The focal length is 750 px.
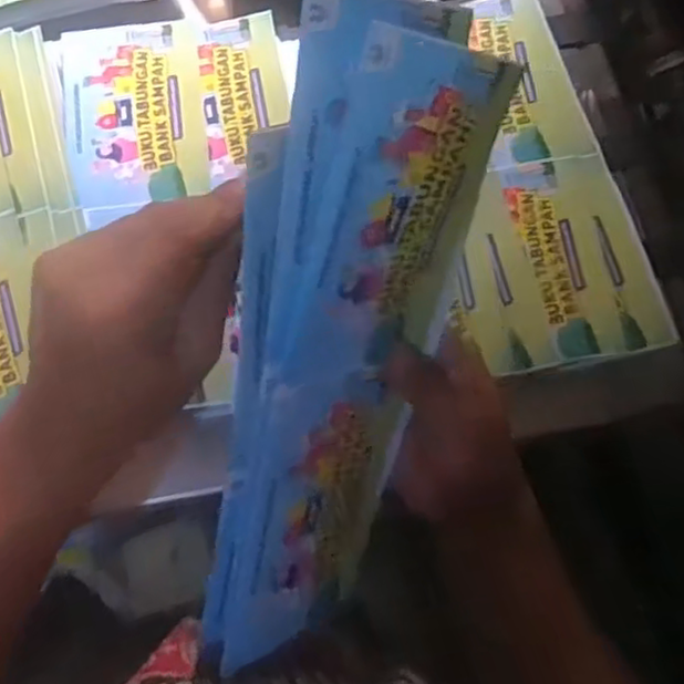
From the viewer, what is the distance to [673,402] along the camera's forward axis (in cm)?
71.9

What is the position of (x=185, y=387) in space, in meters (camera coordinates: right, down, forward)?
(-0.067, 0.019, 0.317)

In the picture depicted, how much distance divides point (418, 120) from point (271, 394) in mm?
133

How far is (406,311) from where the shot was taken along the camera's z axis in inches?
15.21

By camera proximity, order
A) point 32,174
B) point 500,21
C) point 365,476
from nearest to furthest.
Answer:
point 365,476 < point 32,174 < point 500,21

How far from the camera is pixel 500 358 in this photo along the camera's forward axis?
0.568 m

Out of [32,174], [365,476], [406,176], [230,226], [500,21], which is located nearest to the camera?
[230,226]

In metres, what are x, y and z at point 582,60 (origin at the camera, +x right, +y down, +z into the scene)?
(0.201, -0.239, 0.642)

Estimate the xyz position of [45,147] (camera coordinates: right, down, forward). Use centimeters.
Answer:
(-22.1, -14.5, 53.2)

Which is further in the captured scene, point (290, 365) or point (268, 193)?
point (290, 365)

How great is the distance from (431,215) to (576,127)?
0.309m

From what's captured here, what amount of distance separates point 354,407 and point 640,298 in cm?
30.5

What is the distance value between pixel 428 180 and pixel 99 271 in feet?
0.510

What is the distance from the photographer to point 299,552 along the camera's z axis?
394 millimetres

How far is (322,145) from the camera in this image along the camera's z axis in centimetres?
29.8

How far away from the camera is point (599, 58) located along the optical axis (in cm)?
64.3

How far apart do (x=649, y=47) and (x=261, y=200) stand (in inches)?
22.08

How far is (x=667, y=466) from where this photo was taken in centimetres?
74.2

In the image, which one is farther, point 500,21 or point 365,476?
point 500,21

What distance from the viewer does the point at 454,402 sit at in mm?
412

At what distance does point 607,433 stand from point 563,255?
0.254 meters

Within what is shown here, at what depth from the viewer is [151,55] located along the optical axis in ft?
1.862
